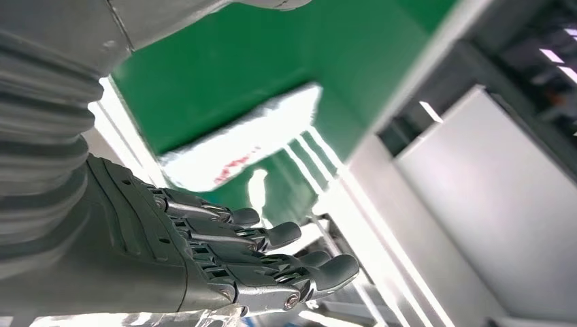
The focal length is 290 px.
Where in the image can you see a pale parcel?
[238, 146]

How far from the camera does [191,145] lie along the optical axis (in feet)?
1.872
